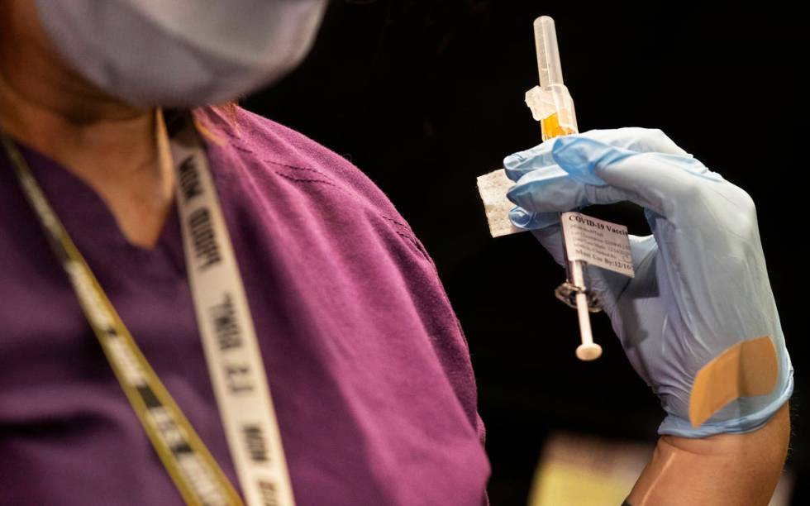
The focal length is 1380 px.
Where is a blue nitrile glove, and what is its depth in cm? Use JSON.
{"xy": [669, 267], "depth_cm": 64.0}
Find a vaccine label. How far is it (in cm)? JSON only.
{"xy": [597, 242], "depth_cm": 62.9}
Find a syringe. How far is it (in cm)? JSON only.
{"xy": [555, 125], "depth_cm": 66.8}
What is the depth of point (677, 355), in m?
0.637
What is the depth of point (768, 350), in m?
0.628
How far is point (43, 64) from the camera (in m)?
0.480
